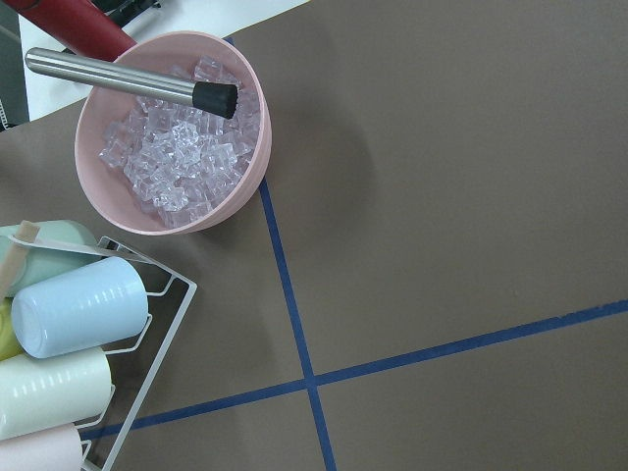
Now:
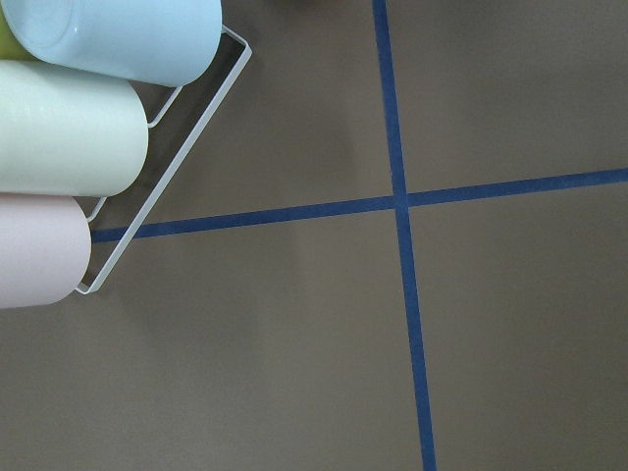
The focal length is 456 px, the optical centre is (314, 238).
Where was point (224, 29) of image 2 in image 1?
[174, 275]
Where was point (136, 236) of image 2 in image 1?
[132, 428]
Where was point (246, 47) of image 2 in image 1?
[191, 284]
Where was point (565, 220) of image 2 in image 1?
[438, 384]
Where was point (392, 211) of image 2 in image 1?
[305, 391]
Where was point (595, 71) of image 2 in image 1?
[437, 263]
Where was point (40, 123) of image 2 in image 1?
[35, 393]
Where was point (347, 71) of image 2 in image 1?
[260, 289]
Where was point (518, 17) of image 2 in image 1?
[372, 233]
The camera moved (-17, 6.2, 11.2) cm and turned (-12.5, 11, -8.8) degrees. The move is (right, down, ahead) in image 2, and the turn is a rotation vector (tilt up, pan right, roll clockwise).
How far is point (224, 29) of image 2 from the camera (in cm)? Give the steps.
In image 1: (174, 275)
Lens distortion: small
Corrected for the turn = (174, 275) rotated by (12.5, -11, 8.8) degrees = (72, 143)
Shift in x = 72 - 224 = -152 px
Pixels from centre = 72 - 314 = -242 px
Depth = (focal length * move right - pixels from centre * move ahead) / shift = (456 * (-17) - (-242) * 11.2) / (-152) = (-7752 - (-2710.4)) / (-152) = -5041.6 / (-152) = 33.2 cm
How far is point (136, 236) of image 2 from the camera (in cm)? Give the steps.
In image 1: (132, 428)
Lens distortion: small
Corrected for the turn = (132, 428) rotated by (12.5, -11, 8.8) degrees = (14, 296)
Shift in x = 14 - 136 = -122 px
Pixels from centre = 14 - 314 = -300 px
Depth = (focal length * move right - pixels from centre * move ahead) / shift = (456 * (-17) - (-300) * 11.2) / (-122) = (-7752 - (-3360)) / (-122) = -4392 / (-122) = 36.0 cm
